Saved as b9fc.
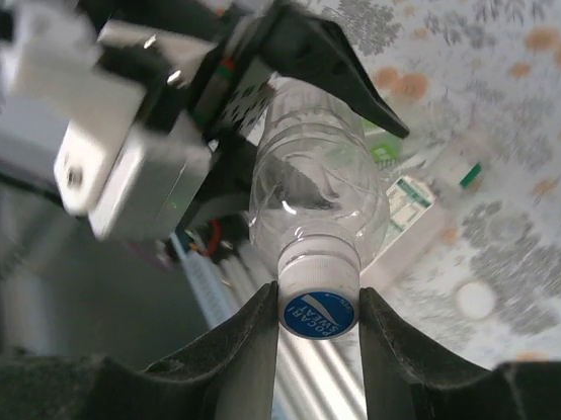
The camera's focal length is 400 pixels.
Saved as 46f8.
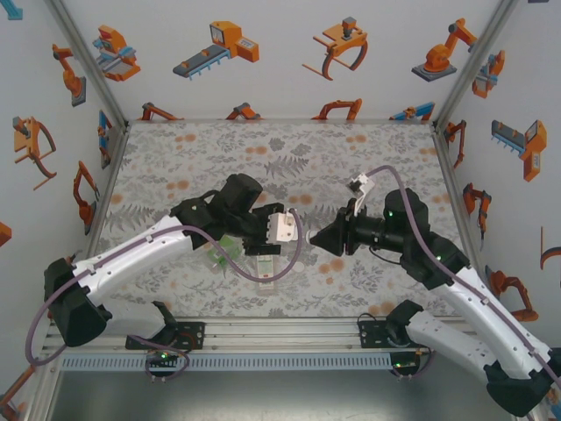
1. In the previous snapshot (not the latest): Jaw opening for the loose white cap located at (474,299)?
35 millimetres
